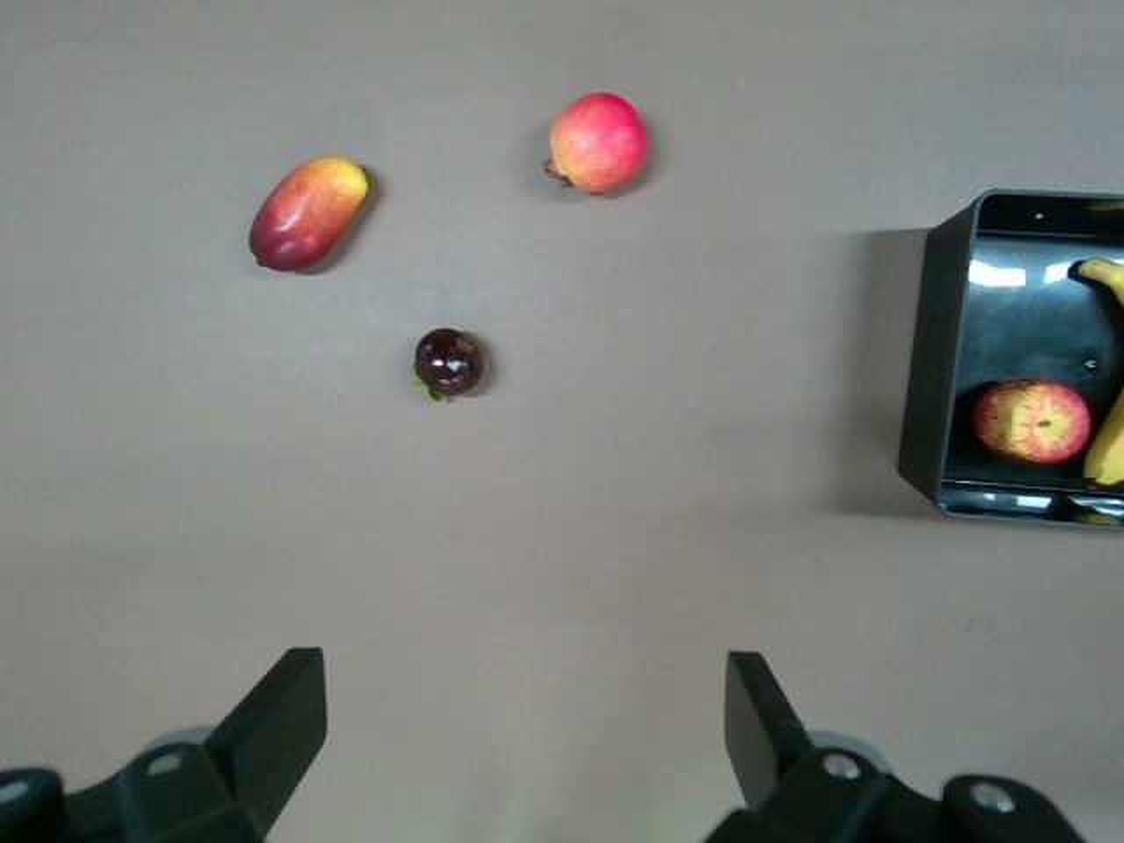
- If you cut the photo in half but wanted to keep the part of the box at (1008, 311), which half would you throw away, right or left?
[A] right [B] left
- [B] left
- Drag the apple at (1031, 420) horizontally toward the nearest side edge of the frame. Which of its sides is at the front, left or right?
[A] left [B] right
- [B] right
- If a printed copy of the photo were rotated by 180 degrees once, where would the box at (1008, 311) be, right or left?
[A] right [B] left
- [B] left
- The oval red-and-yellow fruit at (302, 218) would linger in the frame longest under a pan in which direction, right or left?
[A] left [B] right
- [A] left
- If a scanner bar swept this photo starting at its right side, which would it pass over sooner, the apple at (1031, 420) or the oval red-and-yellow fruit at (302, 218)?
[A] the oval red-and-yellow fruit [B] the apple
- [B] the apple
